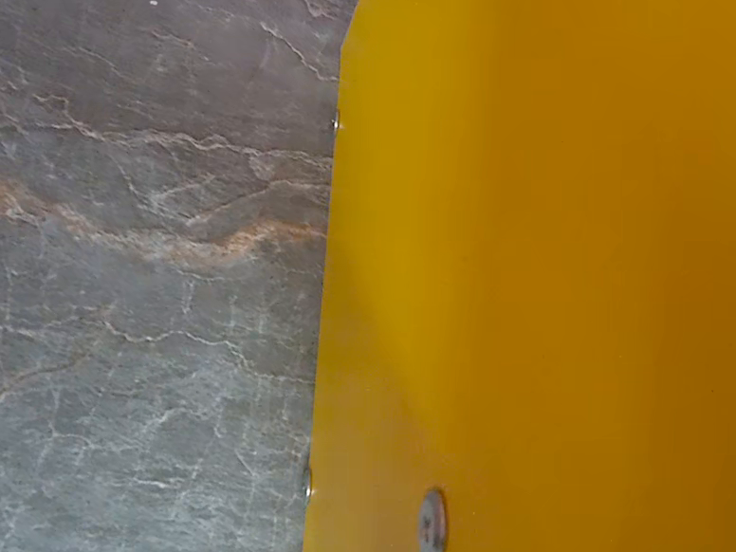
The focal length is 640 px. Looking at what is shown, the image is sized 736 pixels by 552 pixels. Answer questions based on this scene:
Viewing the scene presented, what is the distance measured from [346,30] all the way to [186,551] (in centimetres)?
19.4

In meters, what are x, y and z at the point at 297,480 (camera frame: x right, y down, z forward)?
(-0.022, 0.066, 0.235)

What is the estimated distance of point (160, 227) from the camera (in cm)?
24.3

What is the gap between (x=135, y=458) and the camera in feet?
0.742

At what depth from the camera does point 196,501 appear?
22.7cm

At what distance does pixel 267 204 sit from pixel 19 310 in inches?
3.28

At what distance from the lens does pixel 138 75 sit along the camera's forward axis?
0.253 m

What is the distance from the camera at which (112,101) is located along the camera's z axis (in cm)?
24.9

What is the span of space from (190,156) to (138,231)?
0.032 meters

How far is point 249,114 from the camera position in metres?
0.260

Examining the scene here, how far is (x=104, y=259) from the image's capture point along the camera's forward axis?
237mm

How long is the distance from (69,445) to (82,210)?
7.2 centimetres

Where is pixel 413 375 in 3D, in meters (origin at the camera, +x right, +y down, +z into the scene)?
(0.010, 0.018, 0.130)

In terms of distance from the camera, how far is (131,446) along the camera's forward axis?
22.7 cm

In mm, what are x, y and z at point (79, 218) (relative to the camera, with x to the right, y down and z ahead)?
(-93, -18, 238)

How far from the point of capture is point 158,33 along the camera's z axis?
0.848ft
